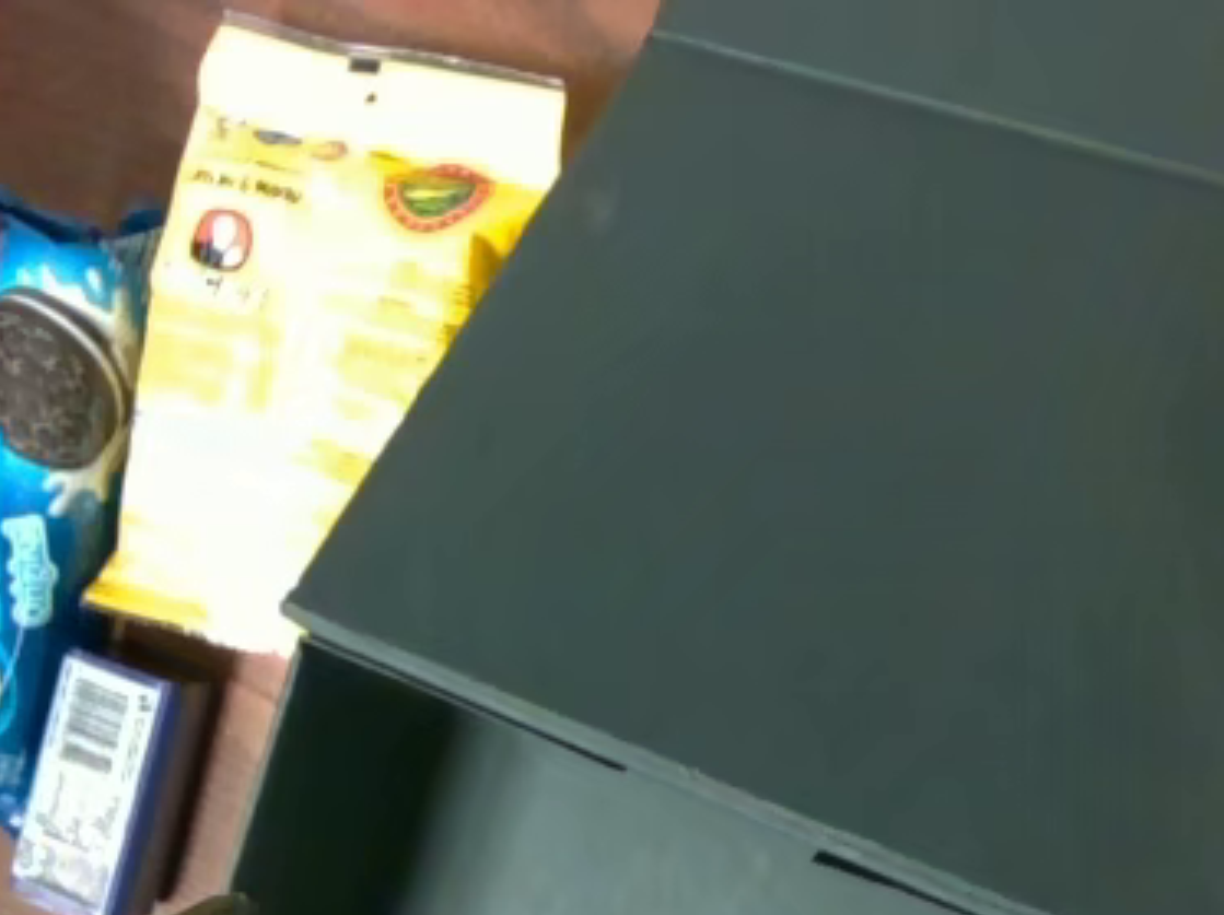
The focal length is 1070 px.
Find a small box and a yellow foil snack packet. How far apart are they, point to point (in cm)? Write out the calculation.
Small box: pixel (123, 716), depth ≈ 30.4 cm
Yellow foil snack packet: pixel (372, 152), depth ≈ 27.9 cm
Difference in the image plane ≈ 17.2 cm
Depth difference = 30.4 − 27.9 = 2.5 cm
Total distance = √(difference in the image plane² + depth difference²) = √(17.2² + 2.5²) = 17.4 cm
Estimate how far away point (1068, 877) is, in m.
0.190
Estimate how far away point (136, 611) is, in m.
0.306
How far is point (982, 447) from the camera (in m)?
0.228
